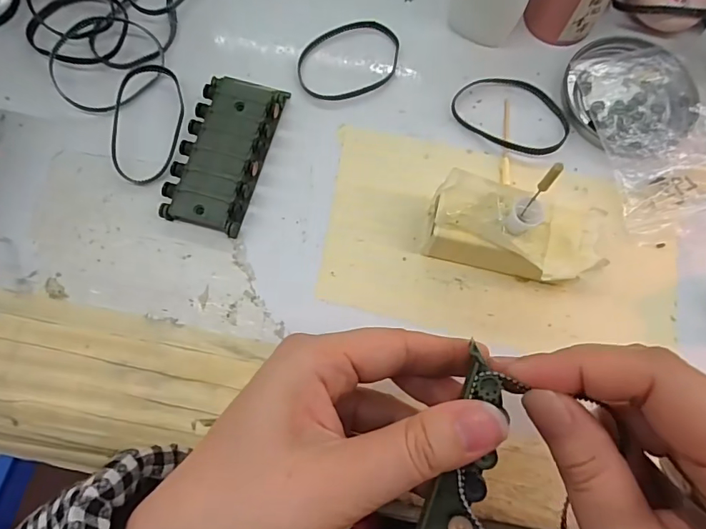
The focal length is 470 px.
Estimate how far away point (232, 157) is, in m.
0.261
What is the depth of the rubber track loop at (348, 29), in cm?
29.6
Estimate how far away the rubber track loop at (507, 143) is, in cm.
28.7
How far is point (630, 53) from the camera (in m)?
0.280
